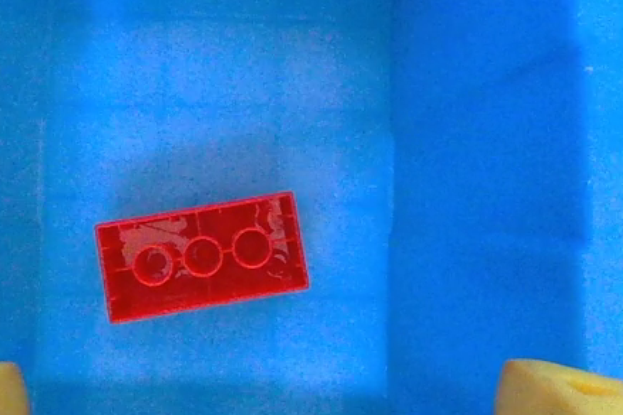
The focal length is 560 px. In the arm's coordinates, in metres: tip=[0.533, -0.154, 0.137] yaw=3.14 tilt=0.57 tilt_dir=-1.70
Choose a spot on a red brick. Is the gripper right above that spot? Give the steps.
Red brick: pixel (202, 256)
Going straight down, the gripper lands at: (233, 313)
Gap right in the picture ~ -0.011 m
Gap up in the picture ~ 0.020 m
Picture right, in the arm's axes = (cos(yaw), sin(yaw)) = (cos(3.14), sin(3.14)) = (-1.000, 0.002)
Picture up, in the arm's axes = (-sin(yaw), cos(yaw)) = (-0.002, -1.000)
Move = gap right * picture right + gap up * picture up = -0.011 * (-1.000, 0.002) + 0.020 * (-0.002, -1.000) = (0.011, -0.020) m
New position = tip + move = (0.533, -0.154) + (0.011, -0.020) = (0.544, -0.174) m
Length of the move = sqrt(0.011**2 + (-0.020)**2) = 0.023 m
Lined up (within 0.02 m)? 0.023 >= 0.02, so no
